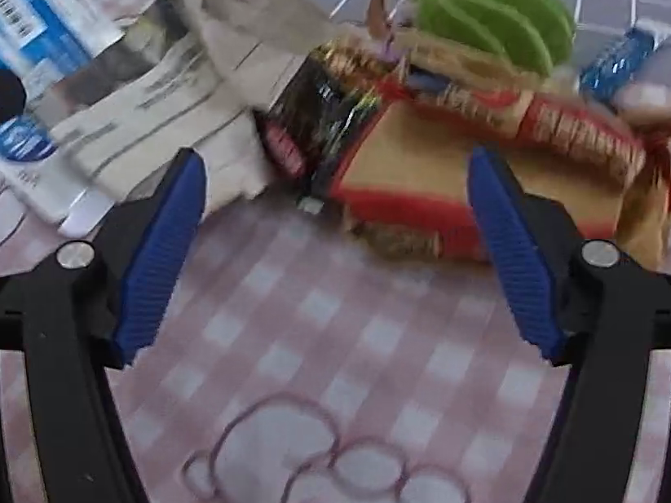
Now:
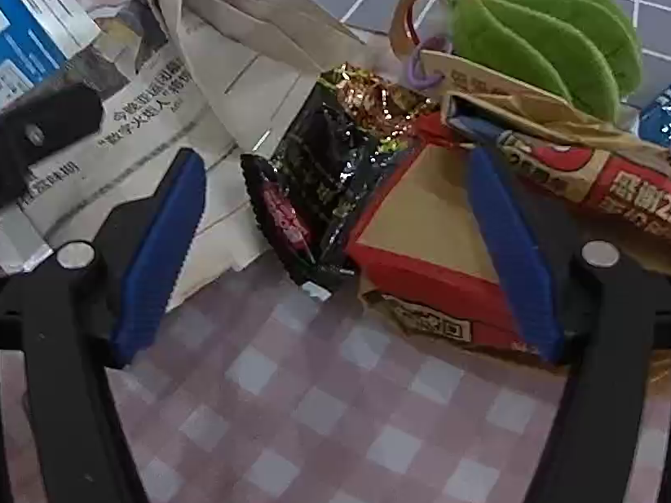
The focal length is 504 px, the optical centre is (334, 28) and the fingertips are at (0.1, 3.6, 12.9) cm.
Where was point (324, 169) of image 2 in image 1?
[314, 119]
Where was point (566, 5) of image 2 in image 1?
out of view
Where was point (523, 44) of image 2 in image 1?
[471, 23]
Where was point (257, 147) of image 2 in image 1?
[262, 105]
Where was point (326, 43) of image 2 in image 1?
[316, 30]
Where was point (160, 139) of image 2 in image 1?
[184, 105]
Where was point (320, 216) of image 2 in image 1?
[313, 153]
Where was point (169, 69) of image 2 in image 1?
[188, 54]
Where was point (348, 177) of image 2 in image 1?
[334, 125]
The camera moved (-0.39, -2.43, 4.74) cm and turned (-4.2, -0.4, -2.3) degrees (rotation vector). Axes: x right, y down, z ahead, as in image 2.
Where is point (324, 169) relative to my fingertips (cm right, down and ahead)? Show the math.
Same point in image 1: (314, 119)
Lens distortion: small
With the camera's turn undone = (314, 119) rotated by (4.2, 0.4, 2.3) degrees = (315, 80)
Shift in y = 80 - 169 = -89 px
Pixels from centre = 80 - 28 = 52 px
Depth = (focal length × move down - pixels from centre × move ahead) / shift = (504 × (-2.43) - 52 × 4.74) / (-89) = (-1224.72 - 246.48) / (-89) = -1471.2 / (-89) = 16.5 cm
Right of the camera ≈ -0.3 cm
Down from the camera ≈ 4.8 cm
Offset = (right, down, depth) - fingertips = (-0.3, 4.8, 16.5) - (0.1, 3.6, 12.9) = (-0.4, 1.2, 3.6) cm
Is that point where the fingertips would close? no
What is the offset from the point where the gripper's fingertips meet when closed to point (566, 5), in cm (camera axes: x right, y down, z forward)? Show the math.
Same point in image 1: out of view, so can't triangulate
Estimated depth ≈ 17.1 cm
Right of the camera ≈ 8.5 cm
Down from the camera ≈ -0.8 cm
Offset = (right, down, depth) - fingertips = (8.5, -0.8, 17.1) - (0.1, 3.6, 12.9) = (8.4, -4.4, 4.2) cm
Is that point where the fingertips would close? no
